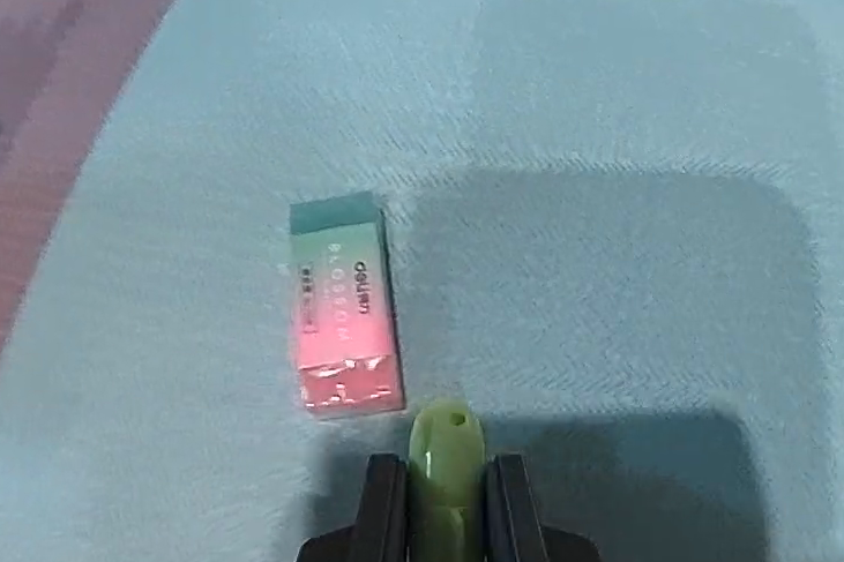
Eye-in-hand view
| width across the small pink eraser | 2.0 centimeters |
| camera depth of the small pink eraser | 15.2 centimeters |
